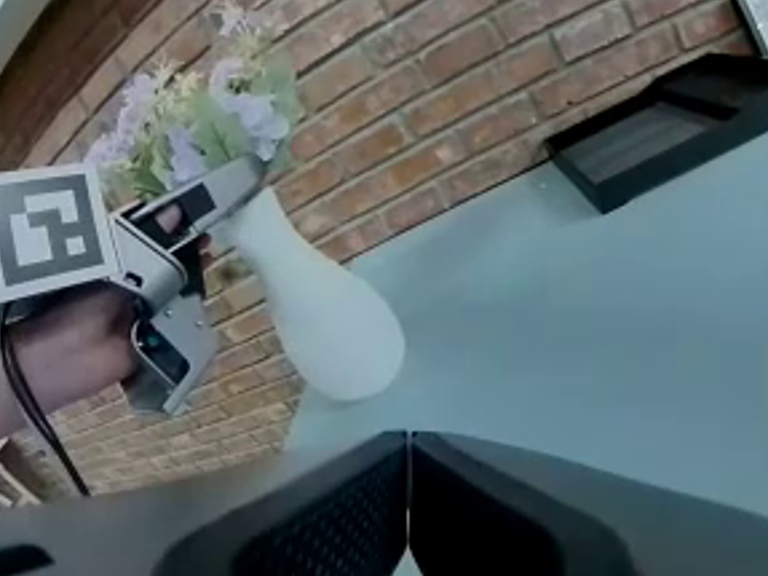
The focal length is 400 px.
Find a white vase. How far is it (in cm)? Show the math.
Location: (341, 330)
Opposite edges: (276, 323), (348, 271)
Apparent size = √((348 - 276)² + (323 - 271)²) = 89 px
Actual size ≈ 7.7 cm
Depth = focal length × actual size / apparent size = 400 × 7.7 / 89 = 34.6 cm
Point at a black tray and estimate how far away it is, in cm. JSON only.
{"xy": [715, 103], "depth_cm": 41.7}
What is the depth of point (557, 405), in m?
0.251
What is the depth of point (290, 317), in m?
0.332
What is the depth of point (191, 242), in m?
0.249
